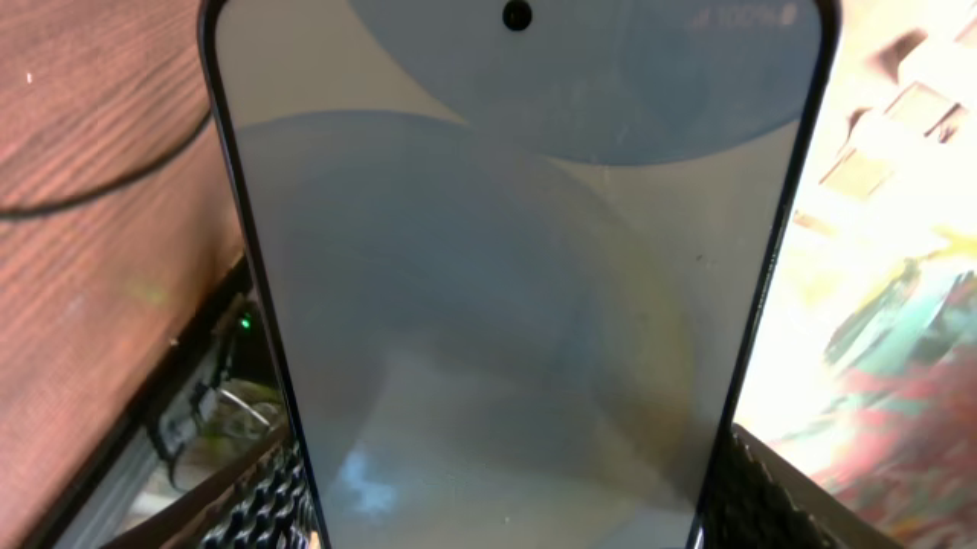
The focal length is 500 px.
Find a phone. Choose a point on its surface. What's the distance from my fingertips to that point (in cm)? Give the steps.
Where the fingertips would meet: pixel (485, 450), depth: about 9.5 cm
Phone: pixel (516, 160), depth: about 6.7 cm
Ahead = object depth - fingertip depth = 6.7 - 9.5 = -2.8 cm
Right of the fingertips: about 0.5 cm
Down from the fingertips: about -4.9 cm
Total distance = sqrt(ahead^2 + right^2 + down^2) = sqrt((-2.8)^2 + 0.5^2 + (-4.9)^2) = 5.7 cm
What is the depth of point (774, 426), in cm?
138.3
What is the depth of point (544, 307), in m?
0.08
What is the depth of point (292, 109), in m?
0.06
